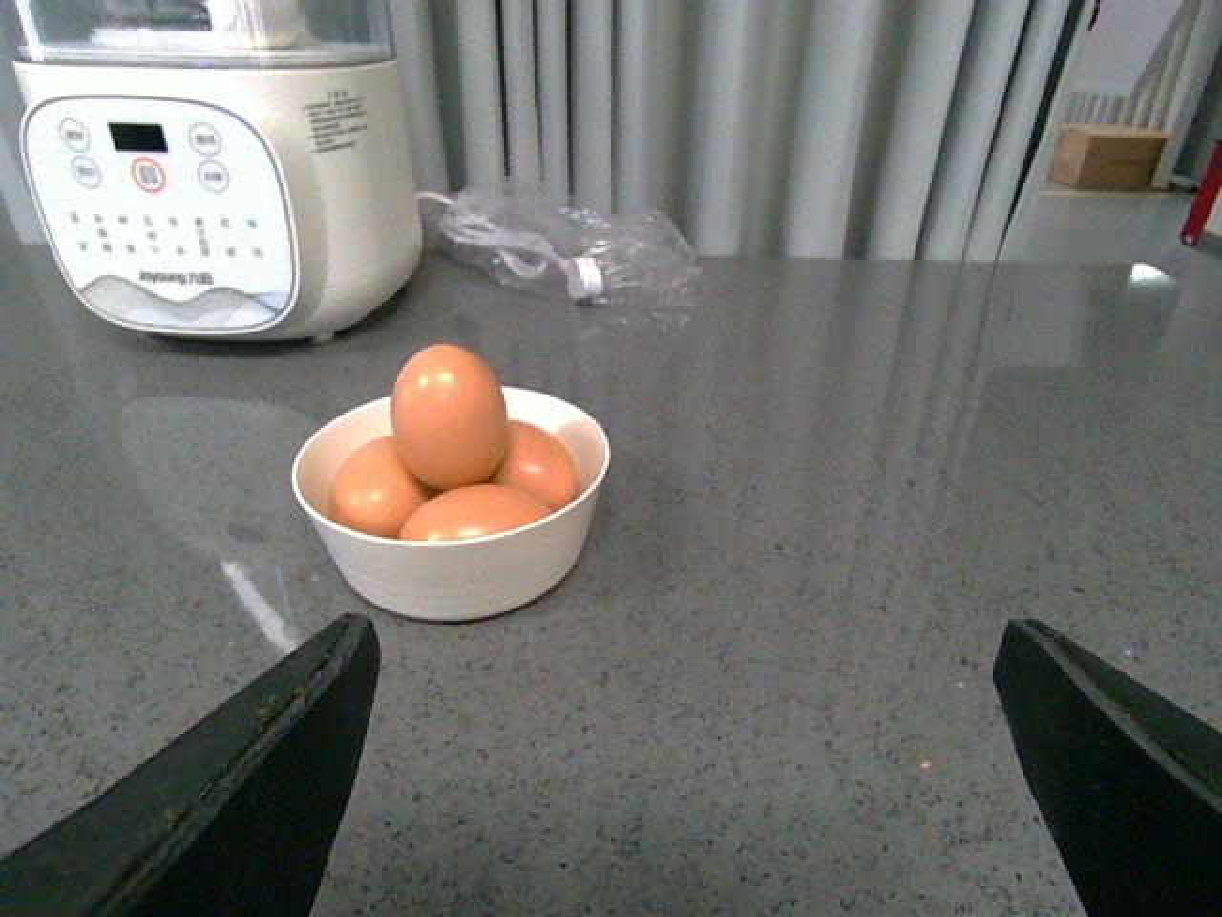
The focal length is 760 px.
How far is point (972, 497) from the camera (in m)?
0.360
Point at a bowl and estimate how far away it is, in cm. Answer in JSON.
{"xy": [478, 577], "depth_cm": 25.7}
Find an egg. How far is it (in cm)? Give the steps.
Position in the image: (447, 400)
Edges: (449, 344), (449, 488)
Span in pixels = 488 - 344 = 144 px
Real span: about 5.2 cm
Depth = focal length * real span / span in pixels = 760 * 5.2 / 144 = 27.4 cm
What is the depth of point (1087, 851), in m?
0.083
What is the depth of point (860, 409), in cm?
44.2
